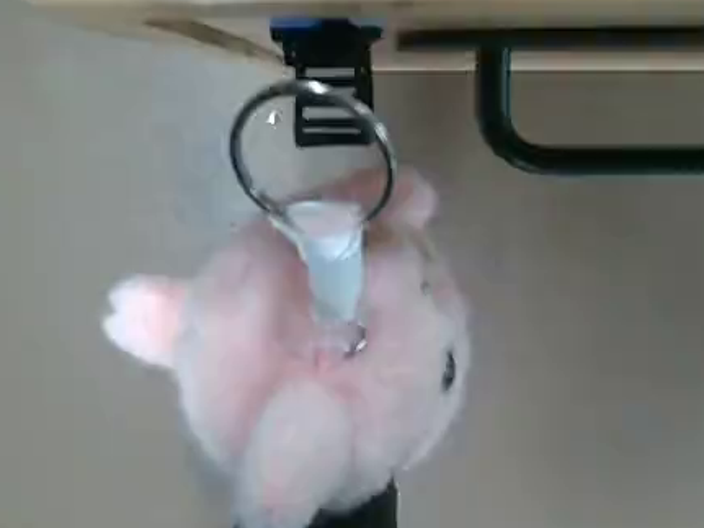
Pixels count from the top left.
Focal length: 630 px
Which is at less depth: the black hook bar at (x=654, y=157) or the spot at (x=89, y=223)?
The black hook bar at (x=654, y=157) sits closer.

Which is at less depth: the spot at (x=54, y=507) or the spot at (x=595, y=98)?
The spot at (x=595, y=98) sits closer.

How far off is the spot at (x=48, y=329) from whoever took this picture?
Depth: 43.7 cm.

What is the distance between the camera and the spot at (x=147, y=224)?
Maybe 41.8 cm.

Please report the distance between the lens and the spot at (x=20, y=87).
Roughly 39.7 cm.

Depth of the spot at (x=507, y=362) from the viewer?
The camera is 44.0 cm from the spot at (x=507, y=362).

